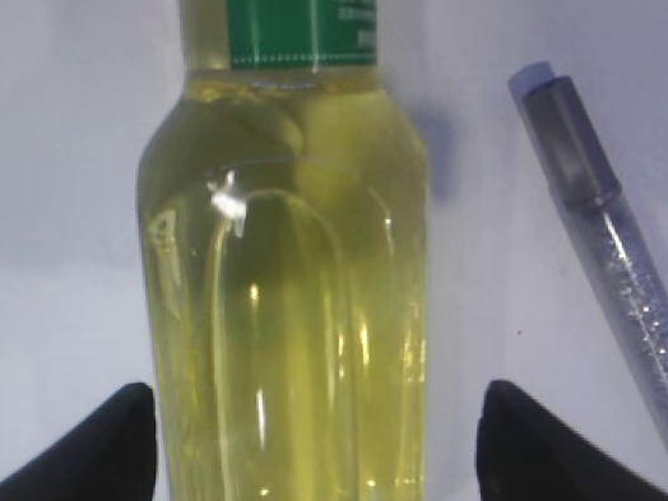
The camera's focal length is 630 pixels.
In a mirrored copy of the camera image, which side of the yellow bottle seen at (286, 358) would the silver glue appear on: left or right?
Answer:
left
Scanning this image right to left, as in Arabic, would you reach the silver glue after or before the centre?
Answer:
before
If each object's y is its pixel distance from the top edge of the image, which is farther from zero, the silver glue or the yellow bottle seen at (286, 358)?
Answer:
the yellow bottle
